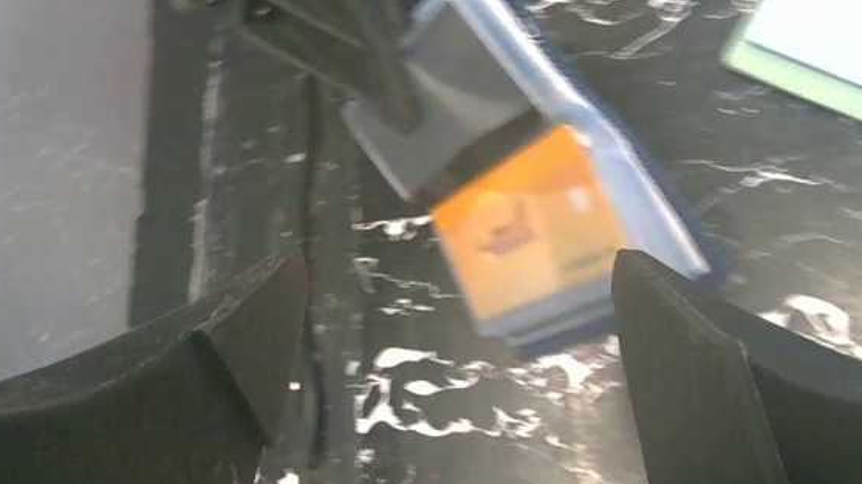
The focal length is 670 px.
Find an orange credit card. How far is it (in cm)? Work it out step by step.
Position in the image: (531, 235)
Edges: (500, 165), (556, 291)
Size in pixels = √((556 - 500)² + (291 - 165)²) = 138 px
Real size ≈ 5.2 cm
Distance from the camera = focal length × real size / size in pixels = 670 × 5.2 / 138 = 25.2 cm
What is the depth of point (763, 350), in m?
0.085
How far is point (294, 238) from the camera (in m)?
0.366
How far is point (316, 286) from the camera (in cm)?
35.6
